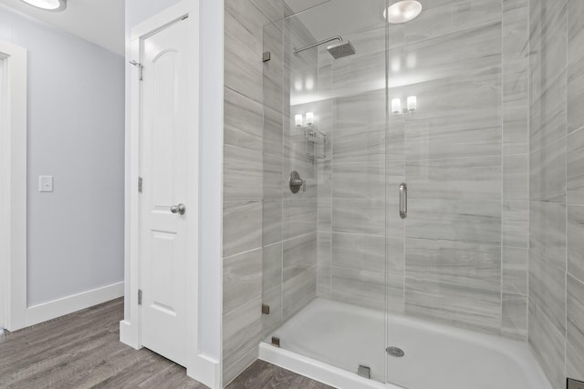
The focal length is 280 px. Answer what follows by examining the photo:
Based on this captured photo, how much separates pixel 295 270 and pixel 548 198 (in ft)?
4.58

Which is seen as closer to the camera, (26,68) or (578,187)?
(578,187)

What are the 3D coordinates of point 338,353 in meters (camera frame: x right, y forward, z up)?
(0.26, 1.59, -0.91)

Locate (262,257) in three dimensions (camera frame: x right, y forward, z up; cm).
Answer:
(-19, 180, -40)

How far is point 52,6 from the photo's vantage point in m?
2.05

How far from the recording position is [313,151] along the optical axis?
1.79 m

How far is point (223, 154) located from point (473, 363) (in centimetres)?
170

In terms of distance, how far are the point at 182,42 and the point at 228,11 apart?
34 cm

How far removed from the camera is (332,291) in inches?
69.6

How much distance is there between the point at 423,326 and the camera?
1579 millimetres

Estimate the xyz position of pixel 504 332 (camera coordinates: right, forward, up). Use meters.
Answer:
(1.15, 1.52, -0.75)

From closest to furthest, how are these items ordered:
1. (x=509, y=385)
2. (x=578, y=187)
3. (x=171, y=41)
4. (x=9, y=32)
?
(x=578, y=187) < (x=509, y=385) < (x=171, y=41) < (x=9, y=32)

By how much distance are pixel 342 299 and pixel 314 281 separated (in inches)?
8.2

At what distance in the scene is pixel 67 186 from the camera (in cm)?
245

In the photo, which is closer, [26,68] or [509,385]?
[509,385]

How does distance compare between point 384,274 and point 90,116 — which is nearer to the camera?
point 384,274

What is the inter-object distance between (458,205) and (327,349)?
1.11 m

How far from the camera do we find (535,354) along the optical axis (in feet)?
4.67

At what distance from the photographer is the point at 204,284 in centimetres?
155

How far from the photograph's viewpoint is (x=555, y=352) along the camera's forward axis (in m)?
1.29

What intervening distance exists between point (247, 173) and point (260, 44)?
0.84m

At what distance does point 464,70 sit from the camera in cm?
149

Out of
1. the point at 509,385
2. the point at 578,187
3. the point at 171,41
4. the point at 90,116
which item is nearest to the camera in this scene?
the point at 578,187
